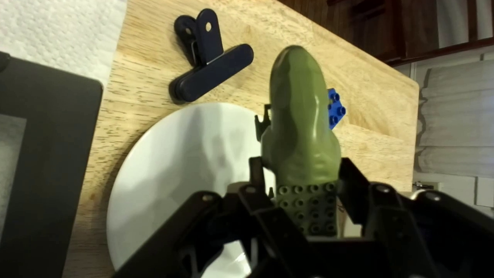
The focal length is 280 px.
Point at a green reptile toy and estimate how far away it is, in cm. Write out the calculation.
Pixel: (300, 116)
Edges: (261, 152), (335, 136)
Apparent size = sqrt((335 - 261)**2 + (152 - 136)**2) = 76 px
Physical size ~ 4.0 cm
Distance = focal length * physical size / apparent size = 280 * 4.0 / 76 = 14.7 cm
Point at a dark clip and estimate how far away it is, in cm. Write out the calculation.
Pixel: (212, 73)
Edges: (176, 19), (219, 84)
Apparent size = sqrt((219 - 176)**2 + (84 - 19)**2) = 78 px
Physical size ~ 6.0 cm
Distance = focal length * physical size / apparent size = 280 * 6.0 / 78 = 21.5 cm
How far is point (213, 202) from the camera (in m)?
0.114
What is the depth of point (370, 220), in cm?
11.2
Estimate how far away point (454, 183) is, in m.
1.700
